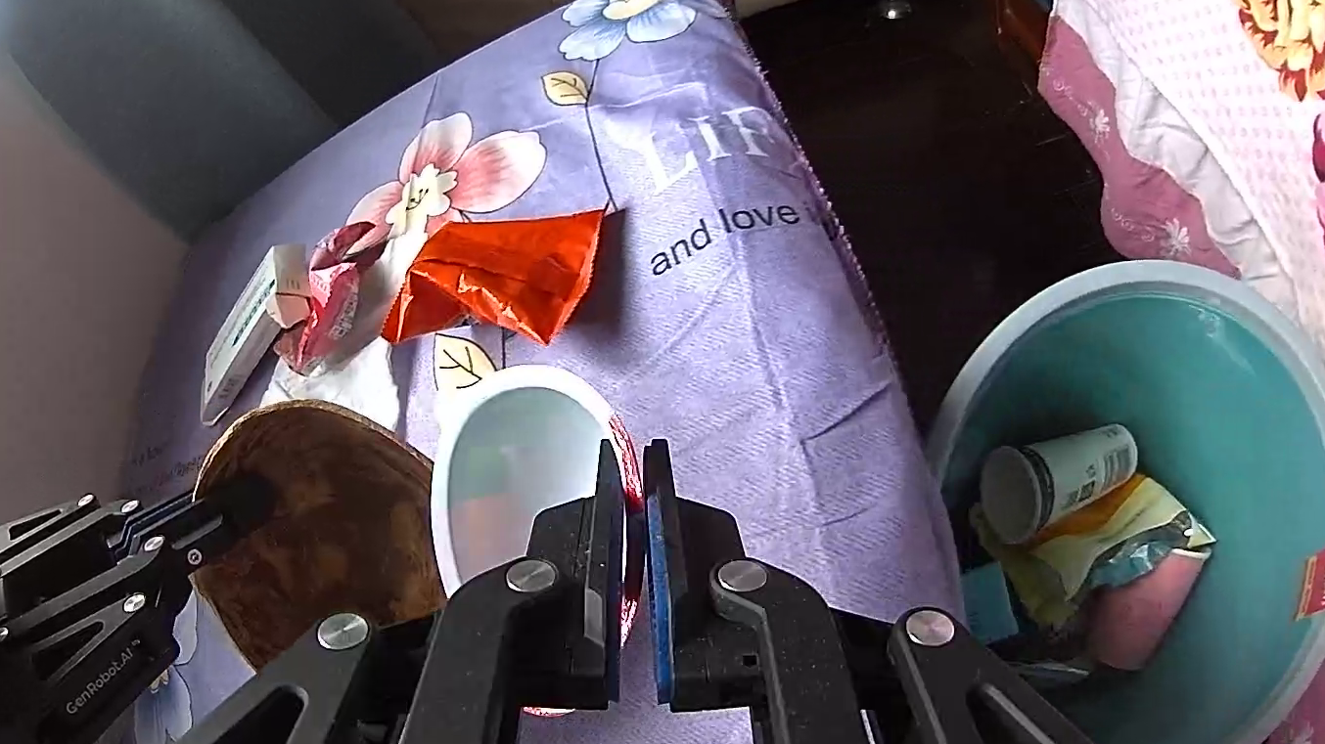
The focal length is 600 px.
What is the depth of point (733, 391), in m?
0.21
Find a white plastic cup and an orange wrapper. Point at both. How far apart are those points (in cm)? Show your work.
White plastic cup: pixel (1034, 484), depth ≈ 27.5 cm
Orange wrapper: pixel (519, 277), depth ≈ 24.2 cm
Difference in the image plane ≈ 29.6 cm
Depth difference = 27.5 − 24.2 = 3.3 cm
Distance = √(difference in the image plane² + depth difference²) = √(29.6² + 3.3²) = 29.8 cm
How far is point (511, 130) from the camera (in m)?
0.36
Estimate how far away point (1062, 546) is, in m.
0.28
